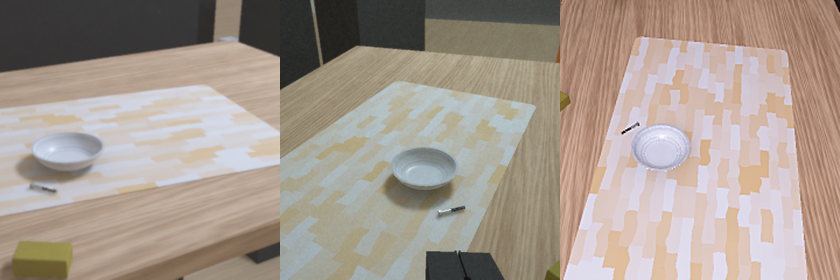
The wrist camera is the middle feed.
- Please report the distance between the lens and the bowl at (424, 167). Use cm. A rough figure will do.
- About 44 cm
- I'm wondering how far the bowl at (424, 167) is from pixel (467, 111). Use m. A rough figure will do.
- About 0.19 m
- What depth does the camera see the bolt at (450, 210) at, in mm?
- About 375 mm
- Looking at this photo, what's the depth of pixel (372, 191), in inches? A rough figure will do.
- About 16 in
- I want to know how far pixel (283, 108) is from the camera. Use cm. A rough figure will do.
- About 61 cm
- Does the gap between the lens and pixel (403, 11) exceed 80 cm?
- Yes
